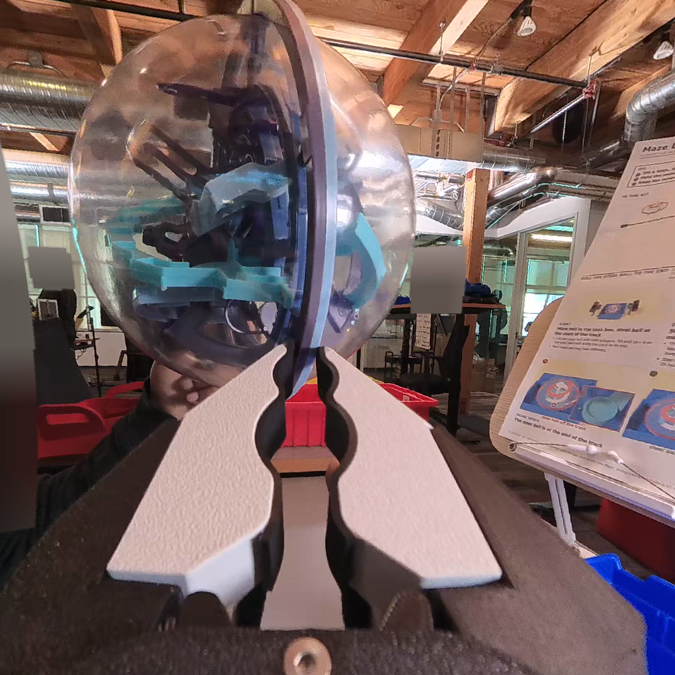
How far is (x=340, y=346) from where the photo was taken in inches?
6.55

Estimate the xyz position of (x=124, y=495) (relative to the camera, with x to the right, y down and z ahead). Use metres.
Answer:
(-0.041, 0.030, 0.071)

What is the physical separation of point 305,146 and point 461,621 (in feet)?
0.431

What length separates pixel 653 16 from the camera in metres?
3.078

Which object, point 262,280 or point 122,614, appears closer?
point 122,614

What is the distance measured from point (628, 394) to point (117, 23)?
454.3 cm

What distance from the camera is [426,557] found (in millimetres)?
63

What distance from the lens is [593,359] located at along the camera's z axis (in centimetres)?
50.0

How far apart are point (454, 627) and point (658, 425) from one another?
462 mm

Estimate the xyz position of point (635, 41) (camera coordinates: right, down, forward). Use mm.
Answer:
(2082, -2055, 3269)

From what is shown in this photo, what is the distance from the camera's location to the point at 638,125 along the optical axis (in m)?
3.646

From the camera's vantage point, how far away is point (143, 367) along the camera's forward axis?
304.1cm

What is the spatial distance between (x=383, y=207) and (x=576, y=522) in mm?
2560

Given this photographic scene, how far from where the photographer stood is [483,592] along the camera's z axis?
0.193 ft

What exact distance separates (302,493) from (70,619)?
70.3 cm

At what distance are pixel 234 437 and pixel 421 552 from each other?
4.6cm

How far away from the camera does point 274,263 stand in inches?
5.70

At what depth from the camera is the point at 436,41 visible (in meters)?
3.273

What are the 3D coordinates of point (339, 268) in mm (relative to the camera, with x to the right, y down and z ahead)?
(0, -24, 152)

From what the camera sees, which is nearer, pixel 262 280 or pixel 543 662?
pixel 543 662

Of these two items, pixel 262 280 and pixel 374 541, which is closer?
pixel 374 541
